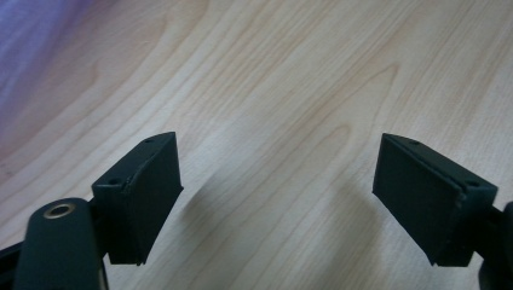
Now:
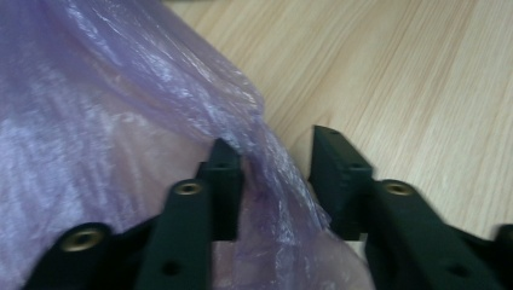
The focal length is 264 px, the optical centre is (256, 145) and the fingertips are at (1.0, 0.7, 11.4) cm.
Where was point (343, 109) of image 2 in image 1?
[407, 63]
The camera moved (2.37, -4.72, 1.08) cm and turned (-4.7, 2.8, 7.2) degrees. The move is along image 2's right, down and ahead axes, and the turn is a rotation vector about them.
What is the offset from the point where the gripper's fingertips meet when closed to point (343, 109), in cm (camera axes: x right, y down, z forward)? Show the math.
In image 1: (407, 63)
Lens distortion: small
With the camera's turn undone = (407, 63) rotated by (4.7, -2.8, -7.2) degrees = (382, 23)
Shift in y = 23 - 109 = -86 px
Pixels from centre = 23 - 145 = -122 px
Depth = (focal length × move down - pixels from centre × move ahead) / shift = (264 × (-4.72) - (-122) × 1.08) / (-86) = (-1246.08 - (-131.76)) / (-86) = -1114.32 / (-86) = 13.0 cm
Right of the camera = (x - centre x) × depth / focal length = (343 - 256) × 13.0 / 264 = 4.3 cm
Down from the camera = (y - centre y) × depth / focal length = (109 - 145) × 13.0 / 264 = -1.8 cm
Offset = (right, down, depth) - fingertips = (4.3, -1.8, 13.0) - (1.0, 0.7, 11.4) = (3.3, -2.5, 1.6) cm
Would the fingertips close on that exact spot? no
